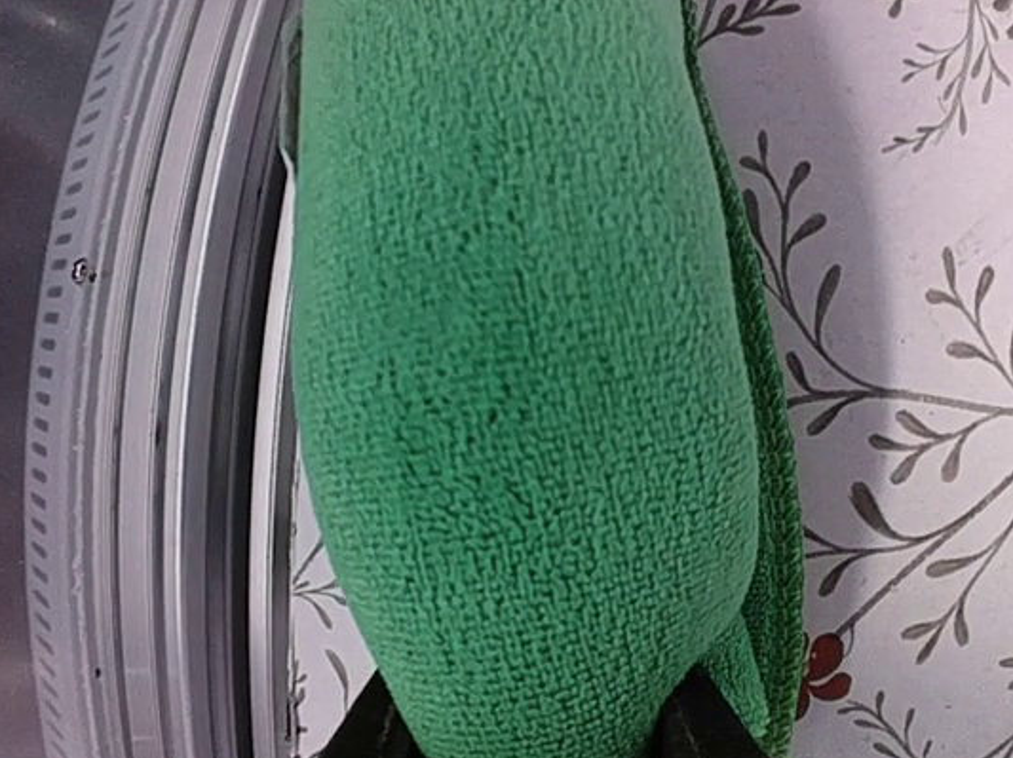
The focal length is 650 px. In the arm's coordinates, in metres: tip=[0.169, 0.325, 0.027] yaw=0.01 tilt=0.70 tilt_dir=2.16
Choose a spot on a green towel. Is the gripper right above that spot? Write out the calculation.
Green towel: pixel (542, 401)
Going straight down, the gripper lands at: (539, 656)
Offset right in the image ≈ 0.017 m
Offset up in the image ≈ 0.041 m
Image right, in the arm's axes = (cos(yaw), sin(yaw)) = (cos(0.01), sin(0.01)) = (1.000, 0.010)
Image up, in the arm's axes = (-sin(yaw), cos(yaw)) = (-0.010, 1.000)
Move = offset right × image right + offset up × image up = 0.017 × (1.000, 0.010) + 0.041 × (-0.010, 1.000) = (0.017, 0.041) m
New position = tip + move = (0.169, 0.325) + (0.017, 0.041) = (0.186, 0.366) m
Distance to move = √(0.017² + 0.041²) = 0.044 m
Lined up (within 0.02 m)? 0.044 ≥ 0.02, so no
